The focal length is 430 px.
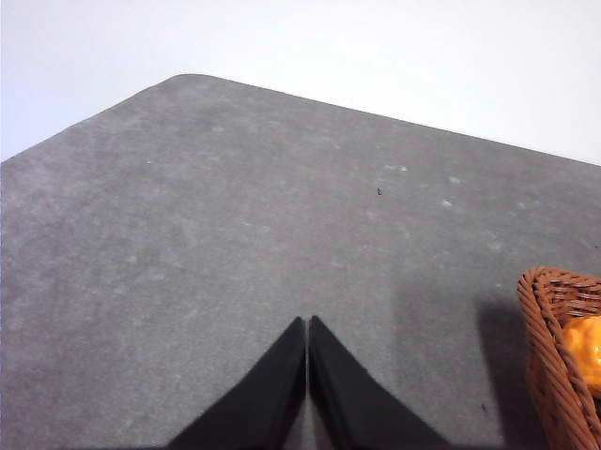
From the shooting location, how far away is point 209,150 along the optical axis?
49.4cm

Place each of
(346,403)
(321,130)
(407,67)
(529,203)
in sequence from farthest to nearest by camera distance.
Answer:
(407,67) → (321,130) → (529,203) → (346,403)

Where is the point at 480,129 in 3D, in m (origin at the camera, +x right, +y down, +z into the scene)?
(0.282, -0.159, 0.721)

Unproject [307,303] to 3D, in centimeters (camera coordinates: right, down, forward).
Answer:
(-0.4, 5.8, 31.2)

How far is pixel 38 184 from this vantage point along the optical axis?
1.230ft

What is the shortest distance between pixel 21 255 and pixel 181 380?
0.513 ft

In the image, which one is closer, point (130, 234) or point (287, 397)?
point (287, 397)

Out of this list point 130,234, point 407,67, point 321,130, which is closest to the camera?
point 130,234

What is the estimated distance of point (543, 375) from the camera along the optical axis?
22.5 centimetres

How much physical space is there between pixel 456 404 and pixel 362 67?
56.9cm

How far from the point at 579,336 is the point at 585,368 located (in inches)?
0.73

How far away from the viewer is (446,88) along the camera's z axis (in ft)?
2.280

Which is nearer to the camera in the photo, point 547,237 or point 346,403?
point 346,403

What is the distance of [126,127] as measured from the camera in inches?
19.83

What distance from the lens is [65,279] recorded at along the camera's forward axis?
11.33 inches

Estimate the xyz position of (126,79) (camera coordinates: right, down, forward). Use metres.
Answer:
(-0.327, -0.255, 0.753)

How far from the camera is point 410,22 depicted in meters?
0.654

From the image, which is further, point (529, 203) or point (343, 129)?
point (343, 129)

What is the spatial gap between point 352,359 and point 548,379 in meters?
0.163

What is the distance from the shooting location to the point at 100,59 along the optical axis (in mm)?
743

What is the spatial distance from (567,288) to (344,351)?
0.240 m

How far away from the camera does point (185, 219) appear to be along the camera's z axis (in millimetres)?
371

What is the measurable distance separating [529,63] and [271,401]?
0.727 metres
